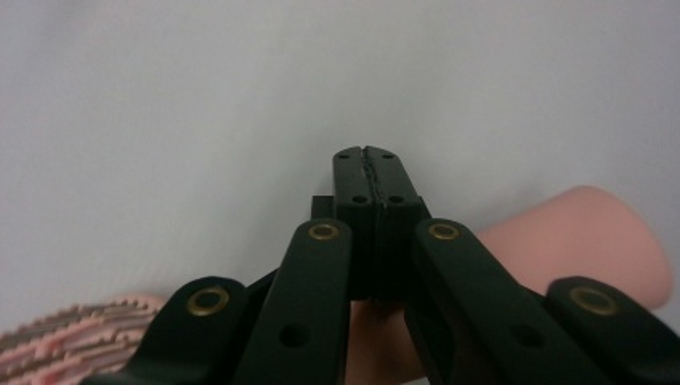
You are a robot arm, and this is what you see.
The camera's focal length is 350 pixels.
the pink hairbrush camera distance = 0.120 m.
